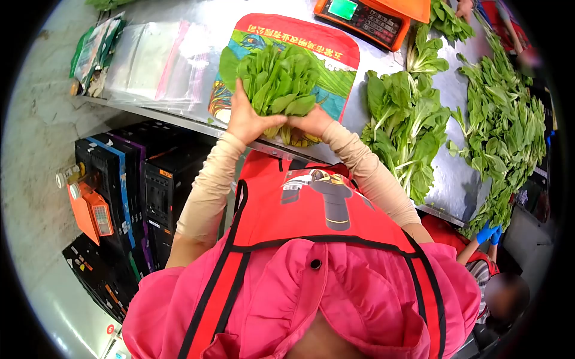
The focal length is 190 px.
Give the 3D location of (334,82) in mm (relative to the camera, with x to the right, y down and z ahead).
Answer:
(133, -230, 392)

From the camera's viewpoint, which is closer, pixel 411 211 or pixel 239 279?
pixel 239 279

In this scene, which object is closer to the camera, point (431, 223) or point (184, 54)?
point (184, 54)

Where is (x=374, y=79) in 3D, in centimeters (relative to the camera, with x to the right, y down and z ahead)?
(22.2, -22.9, 35.0)

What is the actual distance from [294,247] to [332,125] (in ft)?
0.781

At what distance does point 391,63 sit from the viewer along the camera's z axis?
0.354m

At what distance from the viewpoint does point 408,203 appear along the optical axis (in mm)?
281

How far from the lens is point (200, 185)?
11.49 inches

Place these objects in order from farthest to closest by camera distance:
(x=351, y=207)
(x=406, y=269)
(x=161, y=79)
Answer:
(x=161, y=79)
(x=351, y=207)
(x=406, y=269)

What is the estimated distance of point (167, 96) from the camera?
41.7 cm

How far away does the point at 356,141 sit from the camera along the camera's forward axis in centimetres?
31.0

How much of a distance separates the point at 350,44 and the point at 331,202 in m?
0.391

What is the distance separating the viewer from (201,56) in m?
0.379

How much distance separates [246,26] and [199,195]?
1.371ft

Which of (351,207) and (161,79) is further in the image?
(161,79)

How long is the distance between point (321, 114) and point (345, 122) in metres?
0.133

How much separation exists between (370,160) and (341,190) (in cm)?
12.4

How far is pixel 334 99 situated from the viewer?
0.406 metres

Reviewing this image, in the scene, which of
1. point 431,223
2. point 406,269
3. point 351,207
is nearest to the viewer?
point 406,269

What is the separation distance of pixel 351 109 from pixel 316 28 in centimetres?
22.8

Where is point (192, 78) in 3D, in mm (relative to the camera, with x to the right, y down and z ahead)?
(-232, -262, 399)

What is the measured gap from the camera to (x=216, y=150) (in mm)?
307

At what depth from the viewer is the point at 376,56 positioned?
1.164ft
